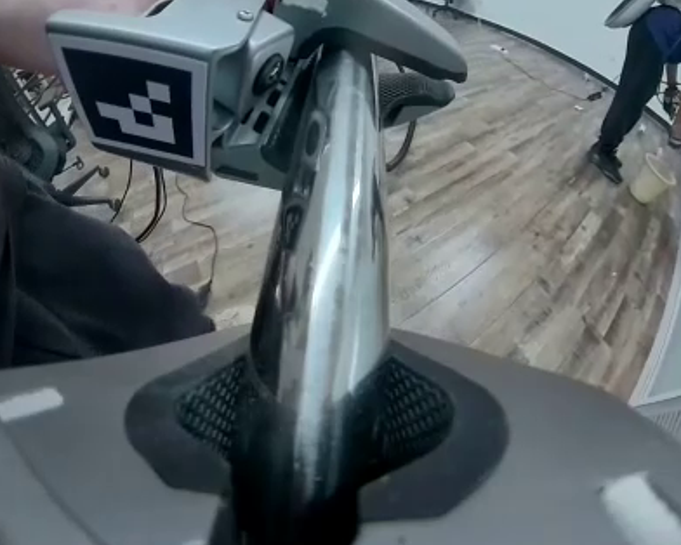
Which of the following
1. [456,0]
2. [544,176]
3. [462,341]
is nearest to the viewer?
[462,341]

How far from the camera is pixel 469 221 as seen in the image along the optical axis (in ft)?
3.67

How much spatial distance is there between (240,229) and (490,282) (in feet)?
3.47

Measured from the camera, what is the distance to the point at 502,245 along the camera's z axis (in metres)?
1.07

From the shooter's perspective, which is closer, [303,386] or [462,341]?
[303,386]

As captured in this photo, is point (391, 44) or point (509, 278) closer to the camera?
point (391, 44)

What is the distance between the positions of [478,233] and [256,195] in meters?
1.03

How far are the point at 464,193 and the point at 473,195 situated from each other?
4.6 cm

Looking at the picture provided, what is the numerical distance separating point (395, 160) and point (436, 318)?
0.80m

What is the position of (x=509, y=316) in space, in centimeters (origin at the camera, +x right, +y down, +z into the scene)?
(63.0, 19.1, 94.1)

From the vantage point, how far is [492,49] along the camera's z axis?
213.3 centimetres

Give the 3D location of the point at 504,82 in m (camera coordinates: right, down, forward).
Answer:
(1.502, -1.563, 1.739)

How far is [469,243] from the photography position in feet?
3.52

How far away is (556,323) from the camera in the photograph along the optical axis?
0.92 metres

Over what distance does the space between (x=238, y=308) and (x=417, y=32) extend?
3.321ft

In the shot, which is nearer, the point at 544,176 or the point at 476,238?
the point at 476,238

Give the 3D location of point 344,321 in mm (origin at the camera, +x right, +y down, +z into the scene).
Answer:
(1, 16, 88)

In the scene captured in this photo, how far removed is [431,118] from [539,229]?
3.021 ft

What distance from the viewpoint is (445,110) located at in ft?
4.90

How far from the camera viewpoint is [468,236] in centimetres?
108.6

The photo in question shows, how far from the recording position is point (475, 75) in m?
1.77

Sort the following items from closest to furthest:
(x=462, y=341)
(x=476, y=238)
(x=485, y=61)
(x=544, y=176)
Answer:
(x=462, y=341) → (x=476, y=238) → (x=544, y=176) → (x=485, y=61)

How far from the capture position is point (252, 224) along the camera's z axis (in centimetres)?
112.3
